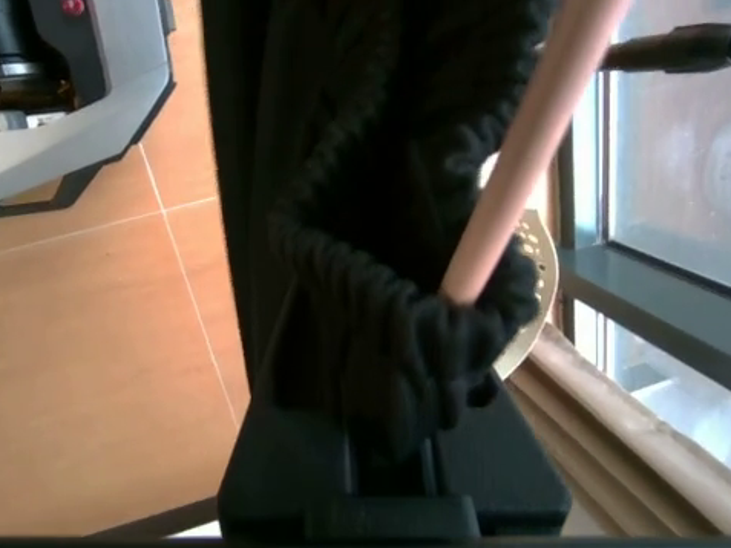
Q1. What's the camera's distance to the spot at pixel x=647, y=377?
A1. The camera is 145.8 cm from the spot at pixel x=647, y=377.

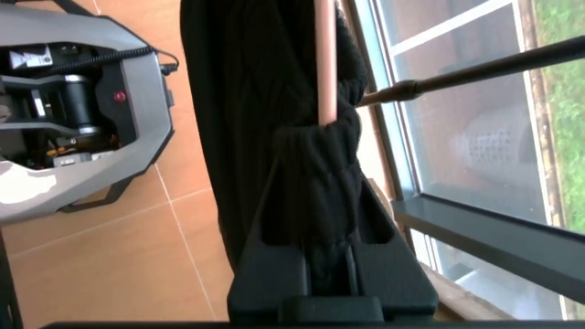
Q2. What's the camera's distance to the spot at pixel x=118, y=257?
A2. The camera is 112.3 cm from the spot at pixel x=118, y=257.

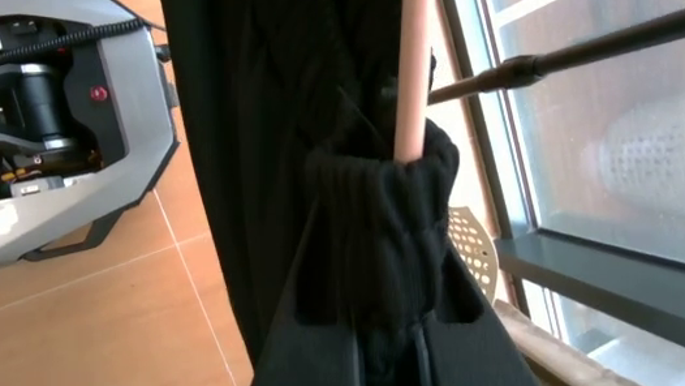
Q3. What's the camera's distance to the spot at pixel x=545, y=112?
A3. The camera is 119.4 cm from the spot at pixel x=545, y=112.

